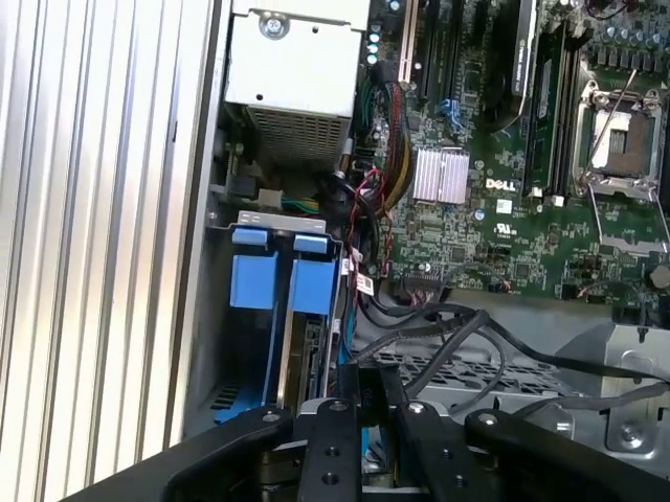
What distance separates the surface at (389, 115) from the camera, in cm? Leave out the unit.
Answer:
27.8
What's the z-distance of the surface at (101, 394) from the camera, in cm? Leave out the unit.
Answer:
34.8
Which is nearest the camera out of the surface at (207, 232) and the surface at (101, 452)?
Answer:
surface at (207, 232)
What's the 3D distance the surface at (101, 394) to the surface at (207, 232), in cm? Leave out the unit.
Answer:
24.0
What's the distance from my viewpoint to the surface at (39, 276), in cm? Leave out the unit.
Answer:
34.4
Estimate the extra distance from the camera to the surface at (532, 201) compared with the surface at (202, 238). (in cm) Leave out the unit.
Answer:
16.0
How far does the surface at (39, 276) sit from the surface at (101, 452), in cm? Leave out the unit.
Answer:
15.8
